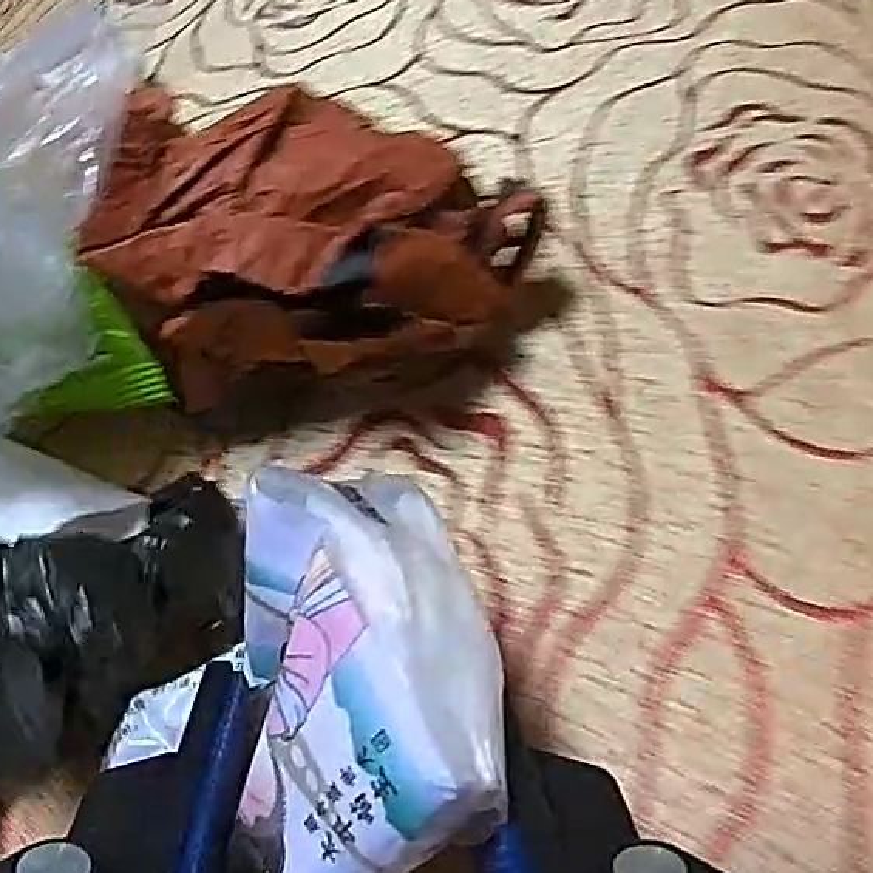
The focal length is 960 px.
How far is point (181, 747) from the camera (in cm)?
10.0
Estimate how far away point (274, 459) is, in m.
0.19
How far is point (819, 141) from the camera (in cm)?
20.1
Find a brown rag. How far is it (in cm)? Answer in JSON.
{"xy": [295, 237], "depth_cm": 16.2}
